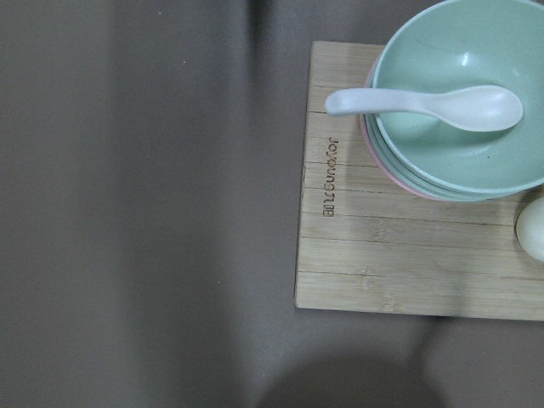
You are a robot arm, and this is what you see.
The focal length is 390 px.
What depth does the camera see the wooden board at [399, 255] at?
35.5 cm or so.

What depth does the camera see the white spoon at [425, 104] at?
26.2 cm or so.

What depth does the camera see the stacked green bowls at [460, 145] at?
29.4 cm or so.

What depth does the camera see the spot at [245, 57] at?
35.8 cm or so.

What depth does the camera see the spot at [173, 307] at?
36.5 cm or so.

